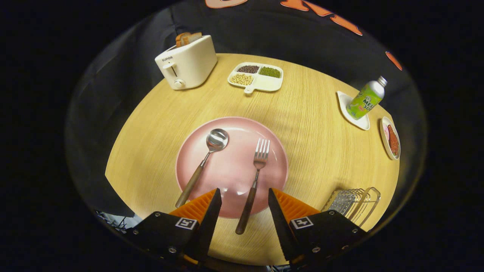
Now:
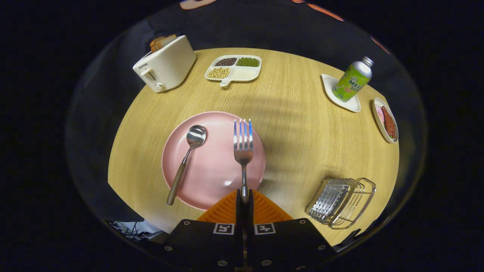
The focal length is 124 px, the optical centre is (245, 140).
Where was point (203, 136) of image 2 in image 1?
[225, 140]
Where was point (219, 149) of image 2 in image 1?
[238, 155]
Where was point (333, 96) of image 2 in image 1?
[347, 114]
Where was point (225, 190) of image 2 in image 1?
[240, 197]
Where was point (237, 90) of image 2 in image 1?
[260, 98]
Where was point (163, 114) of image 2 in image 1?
[180, 113]
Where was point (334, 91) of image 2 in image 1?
[347, 109]
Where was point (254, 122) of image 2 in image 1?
[276, 131]
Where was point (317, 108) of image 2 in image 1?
[333, 124]
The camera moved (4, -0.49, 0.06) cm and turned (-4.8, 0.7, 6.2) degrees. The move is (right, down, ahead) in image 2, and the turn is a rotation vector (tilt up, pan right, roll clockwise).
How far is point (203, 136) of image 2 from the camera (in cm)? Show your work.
Same point in image 1: (225, 140)
Lens distortion: small
Corrected for the turn = (225, 140) rotated by (4.8, -0.7, -6.2) degrees = (223, 132)
Disparity in x = 223 - 203 = 20 px
Pixels from centre = 223 - 245 = -22 px
Depth = (focal length * move right - pixels from centre * move ahead) / disparity = (124 * 4 - (-22) * 0.06) / 20 = (496 - (-1.32)) / 20 = 497.32 / 20 = 24.9 cm
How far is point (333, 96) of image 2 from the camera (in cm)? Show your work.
Same point in image 1: (347, 114)
Lens distortion: too large to triangulate
Estimated depth ≈ 26.5 cm
